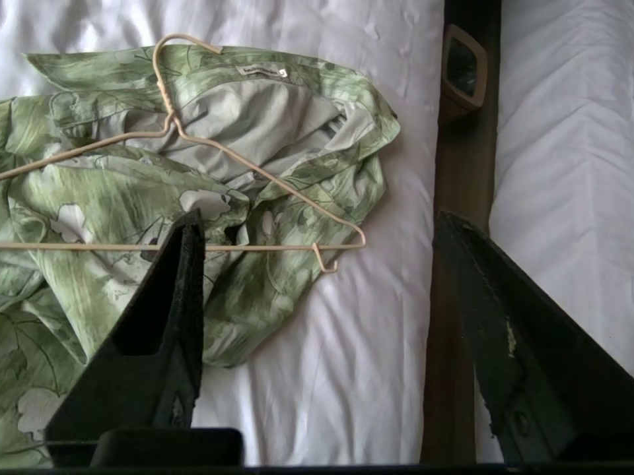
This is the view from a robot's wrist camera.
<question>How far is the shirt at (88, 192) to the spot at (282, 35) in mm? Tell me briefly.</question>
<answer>roughly 302 millimetres</answer>
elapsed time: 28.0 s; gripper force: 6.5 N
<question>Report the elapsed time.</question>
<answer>28.0 s</answer>
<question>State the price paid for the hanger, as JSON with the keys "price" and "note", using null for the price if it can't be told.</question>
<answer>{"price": null, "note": "The photo doesn't show what the hanger cost, so I can't tell."}</answer>
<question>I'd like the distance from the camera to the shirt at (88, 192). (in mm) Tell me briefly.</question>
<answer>312 millimetres.</answer>
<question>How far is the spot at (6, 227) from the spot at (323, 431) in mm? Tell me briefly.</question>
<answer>Looks like 322 millimetres.</answer>
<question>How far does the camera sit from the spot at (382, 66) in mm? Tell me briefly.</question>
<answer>570 millimetres, roughly.</answer>
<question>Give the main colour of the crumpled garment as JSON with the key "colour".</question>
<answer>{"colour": "green"}</answer>
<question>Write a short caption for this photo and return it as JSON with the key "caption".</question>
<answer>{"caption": "A patterned garment and a hanger lying on white bedding, seen between two gripper jaws"}</answer>
